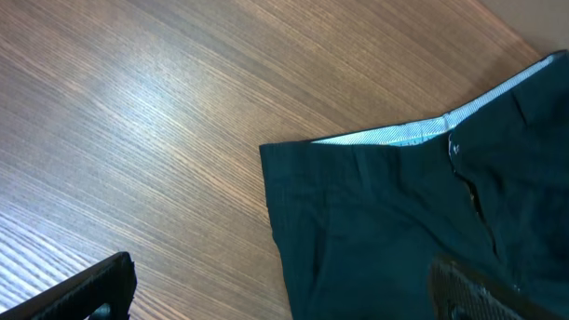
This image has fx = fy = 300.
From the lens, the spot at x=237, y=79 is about 0.324 m away.
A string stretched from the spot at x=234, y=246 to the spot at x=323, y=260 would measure 0.097 m.
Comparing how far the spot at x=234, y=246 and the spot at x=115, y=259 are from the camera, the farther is the spot at x=234, y=246.
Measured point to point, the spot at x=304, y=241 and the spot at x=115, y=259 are 0.252 m apart.
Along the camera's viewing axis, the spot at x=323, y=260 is 0.325 m out.
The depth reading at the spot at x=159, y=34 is 0.311 m.
